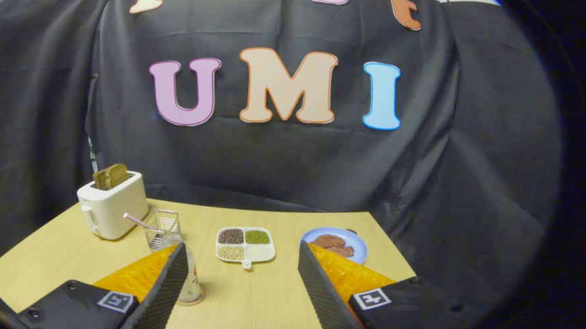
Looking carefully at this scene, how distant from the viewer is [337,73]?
74.2 centimetres

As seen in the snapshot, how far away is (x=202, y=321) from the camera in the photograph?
283 mm

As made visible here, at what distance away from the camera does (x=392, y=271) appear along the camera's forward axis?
0.47m

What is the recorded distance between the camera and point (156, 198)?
86.8cm

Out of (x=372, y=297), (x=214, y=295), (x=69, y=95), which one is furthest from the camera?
(x=69, y=95)

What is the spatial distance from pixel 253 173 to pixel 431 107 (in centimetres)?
80.7

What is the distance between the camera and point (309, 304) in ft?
1.21

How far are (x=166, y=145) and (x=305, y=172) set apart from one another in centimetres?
58.5

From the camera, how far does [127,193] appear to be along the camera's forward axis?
486mm

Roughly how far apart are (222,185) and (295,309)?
639 mm

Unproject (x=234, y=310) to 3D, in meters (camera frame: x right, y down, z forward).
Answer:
(-0.095, 0.334, 0.329)

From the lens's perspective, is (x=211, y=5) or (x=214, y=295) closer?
(x=214, y=295)

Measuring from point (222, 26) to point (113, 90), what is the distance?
60.5 centimetres

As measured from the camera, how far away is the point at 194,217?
0.62 meters

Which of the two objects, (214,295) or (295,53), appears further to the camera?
(295,53)

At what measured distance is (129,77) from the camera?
687 mm

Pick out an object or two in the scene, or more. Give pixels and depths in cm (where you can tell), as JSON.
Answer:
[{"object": "clear bottle", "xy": [191, 277]}, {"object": "clear glass cup", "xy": [162, 229]}, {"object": "blue plate", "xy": [357, 245], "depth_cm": 55.7}, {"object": "white toaster", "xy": [112, 205], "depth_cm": 41.4}, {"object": "wooden table", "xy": [249, 327]}]

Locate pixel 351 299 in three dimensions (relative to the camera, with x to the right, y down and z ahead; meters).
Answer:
(0.029, 0.066, 0.075)
